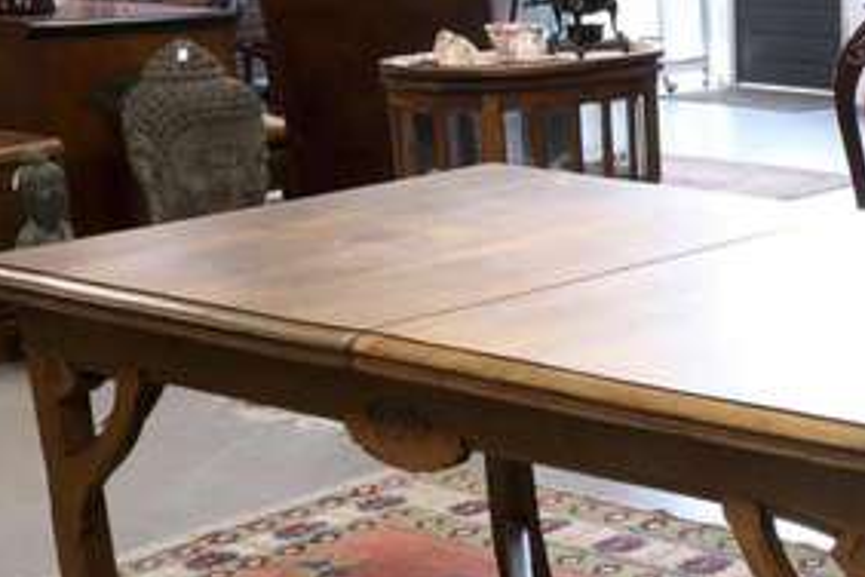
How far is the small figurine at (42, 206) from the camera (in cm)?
559.0
